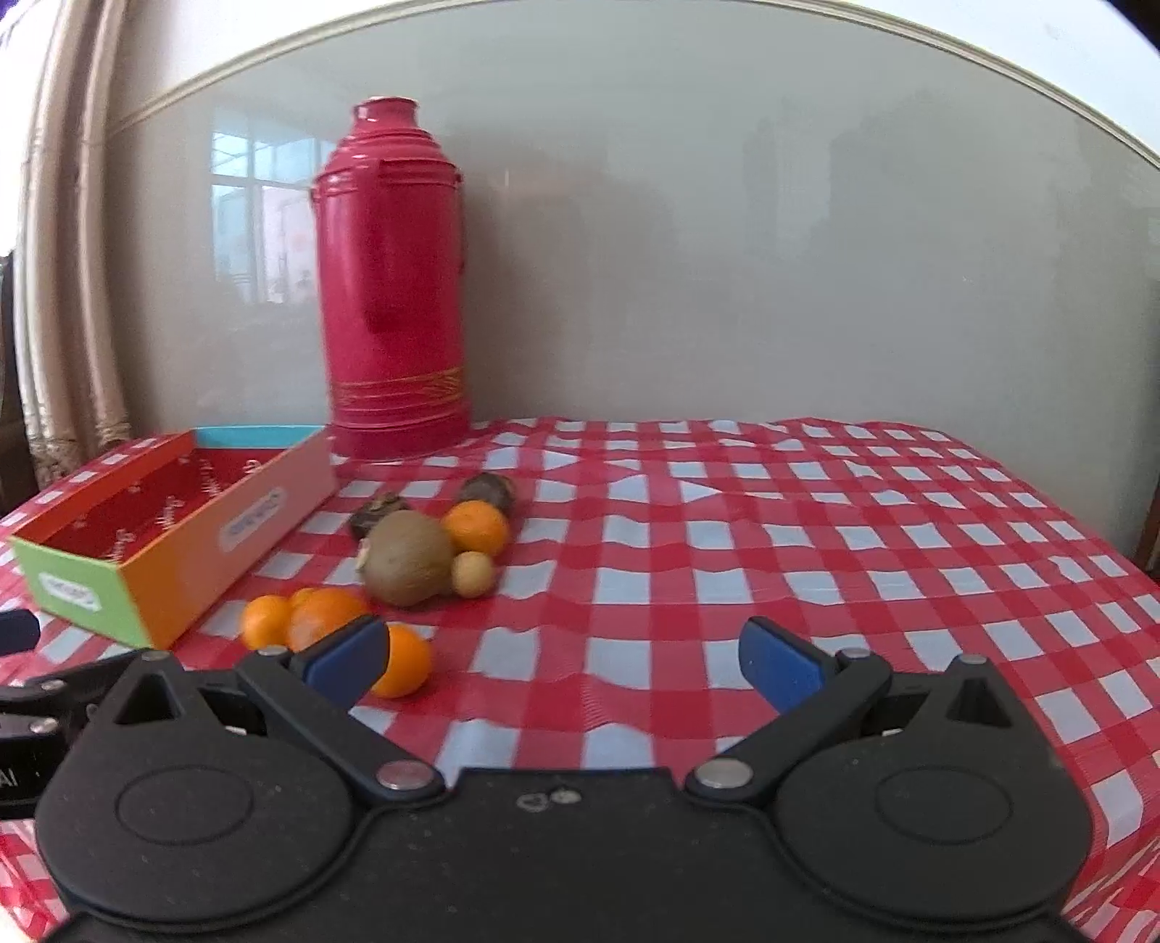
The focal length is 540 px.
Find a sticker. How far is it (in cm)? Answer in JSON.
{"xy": [263, 508], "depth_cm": 32.1}
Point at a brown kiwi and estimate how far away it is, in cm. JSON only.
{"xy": [404, 555], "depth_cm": 26.3}
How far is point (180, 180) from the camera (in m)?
0.528
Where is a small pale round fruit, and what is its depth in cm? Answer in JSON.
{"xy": [473, 571], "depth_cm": 27.8}
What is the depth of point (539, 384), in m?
0.604
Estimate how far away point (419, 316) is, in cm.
45.7
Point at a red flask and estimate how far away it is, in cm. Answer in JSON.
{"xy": [384, 198], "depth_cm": 38.8}
